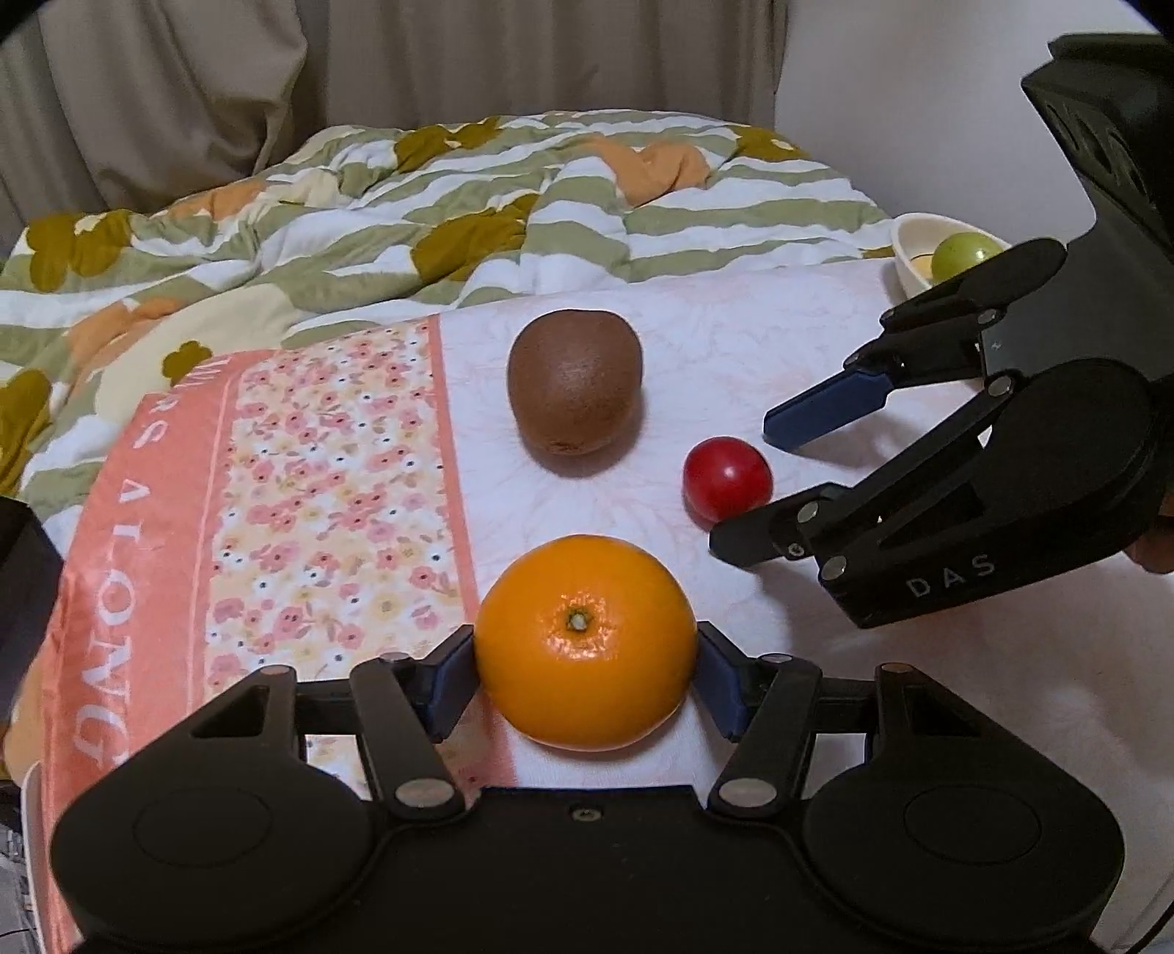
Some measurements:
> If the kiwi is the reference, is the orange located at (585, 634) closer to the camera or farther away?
closer
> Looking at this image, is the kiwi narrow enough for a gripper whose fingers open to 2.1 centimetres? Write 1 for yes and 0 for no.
0
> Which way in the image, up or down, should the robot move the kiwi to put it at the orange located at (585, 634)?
down
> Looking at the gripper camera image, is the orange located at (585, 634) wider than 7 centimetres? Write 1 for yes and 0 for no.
0
